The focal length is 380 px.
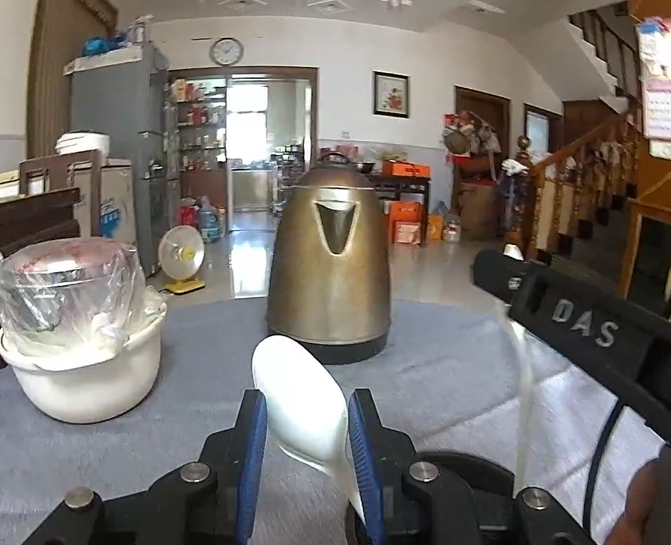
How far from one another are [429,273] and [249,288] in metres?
1.45

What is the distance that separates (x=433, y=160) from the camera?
4.62 m

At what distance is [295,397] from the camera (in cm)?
12.5

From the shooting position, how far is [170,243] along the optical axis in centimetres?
225.1

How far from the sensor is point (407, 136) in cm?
447.2

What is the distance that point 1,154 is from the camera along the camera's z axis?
1364 mm

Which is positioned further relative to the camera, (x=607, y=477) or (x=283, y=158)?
(x=283, y=158)

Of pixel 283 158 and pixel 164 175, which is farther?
pixel 283 158

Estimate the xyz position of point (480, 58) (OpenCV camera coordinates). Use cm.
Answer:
(200.3, -290.0, 429.4)

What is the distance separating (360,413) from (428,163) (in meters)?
4.87

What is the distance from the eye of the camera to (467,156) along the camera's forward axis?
4.68 meters

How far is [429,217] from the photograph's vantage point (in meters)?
4.34

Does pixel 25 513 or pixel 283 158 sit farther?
pixel 283 158

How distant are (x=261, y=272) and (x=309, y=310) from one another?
8.232 ft

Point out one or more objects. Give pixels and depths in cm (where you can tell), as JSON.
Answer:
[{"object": "brass kettle", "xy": [330, 274], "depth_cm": 42.4}, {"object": "bagged glass lid", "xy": [55, 286]}, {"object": "grey cloth", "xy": [56, 473], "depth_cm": 22.0}, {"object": "thin white handle", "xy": [525, 374], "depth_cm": 43.3}, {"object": "white plastic spoon", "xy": [304, 405], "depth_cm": 12.4}]

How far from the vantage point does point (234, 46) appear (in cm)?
372.5

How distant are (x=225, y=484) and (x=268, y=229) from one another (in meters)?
4.38

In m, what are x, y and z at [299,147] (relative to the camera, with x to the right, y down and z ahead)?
(-0.415, -1.532, 4.489)
